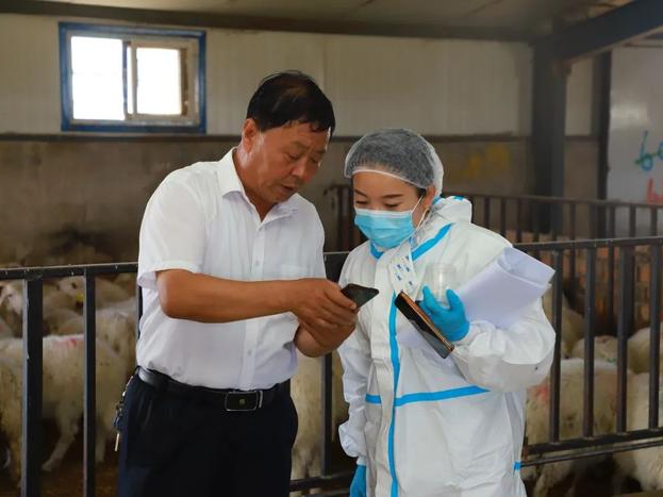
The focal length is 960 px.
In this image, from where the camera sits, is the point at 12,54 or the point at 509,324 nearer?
the point at 509,324

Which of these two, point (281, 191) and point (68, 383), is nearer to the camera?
point (281, 191)

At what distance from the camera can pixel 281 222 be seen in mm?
2256

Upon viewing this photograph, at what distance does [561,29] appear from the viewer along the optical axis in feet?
35.0

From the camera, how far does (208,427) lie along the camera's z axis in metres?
2.22

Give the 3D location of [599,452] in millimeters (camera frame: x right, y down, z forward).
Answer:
(1158, 882, 4123)

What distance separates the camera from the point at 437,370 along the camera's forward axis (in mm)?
2318

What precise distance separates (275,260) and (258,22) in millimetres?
8284

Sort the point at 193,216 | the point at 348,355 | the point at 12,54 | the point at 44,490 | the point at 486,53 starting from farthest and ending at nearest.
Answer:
1. the point at 486,53
2. the point at 12,54
3. the point at 44,490
4. the point at 348,355
5. the point at 193,216

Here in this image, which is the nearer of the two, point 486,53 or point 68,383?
point 68,383

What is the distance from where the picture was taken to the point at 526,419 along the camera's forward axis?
15.9 ft

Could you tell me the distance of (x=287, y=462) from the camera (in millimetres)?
2406

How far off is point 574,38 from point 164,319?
904 centimetres

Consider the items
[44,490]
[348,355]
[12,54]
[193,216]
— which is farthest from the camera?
[12,54]

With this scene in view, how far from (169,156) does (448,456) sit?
26.4ft

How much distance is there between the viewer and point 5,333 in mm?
6725

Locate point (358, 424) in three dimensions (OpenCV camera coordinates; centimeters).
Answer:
(7, 46, 249)

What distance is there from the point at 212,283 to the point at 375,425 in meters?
0.68

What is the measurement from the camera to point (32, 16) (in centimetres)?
927

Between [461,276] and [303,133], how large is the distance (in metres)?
0.53

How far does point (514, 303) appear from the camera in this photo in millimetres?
2234

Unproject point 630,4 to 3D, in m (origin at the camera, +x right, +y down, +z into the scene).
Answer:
(2.84, -2.31, 9.06)

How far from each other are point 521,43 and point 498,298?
380 inches
